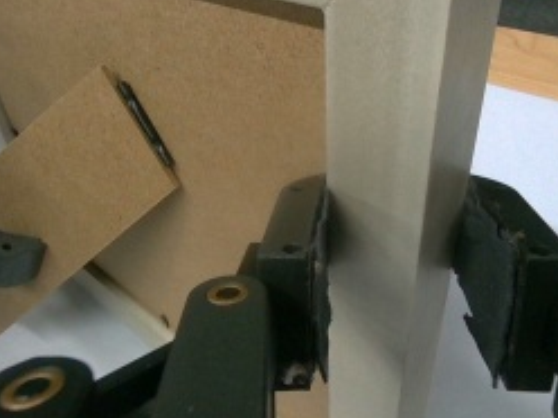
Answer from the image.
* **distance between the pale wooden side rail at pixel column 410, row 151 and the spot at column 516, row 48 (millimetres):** 347
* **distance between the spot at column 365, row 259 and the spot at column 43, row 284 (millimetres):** 175
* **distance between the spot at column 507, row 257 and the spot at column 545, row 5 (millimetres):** 1602
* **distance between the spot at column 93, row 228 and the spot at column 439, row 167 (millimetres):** 155
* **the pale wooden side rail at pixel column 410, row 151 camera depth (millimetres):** 79
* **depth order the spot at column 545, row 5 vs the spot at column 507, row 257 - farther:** spot at column 545, row 5
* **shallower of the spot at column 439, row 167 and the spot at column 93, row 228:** spot at column 439, row 167
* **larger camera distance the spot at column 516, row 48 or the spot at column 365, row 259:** spot at column 516, row 48
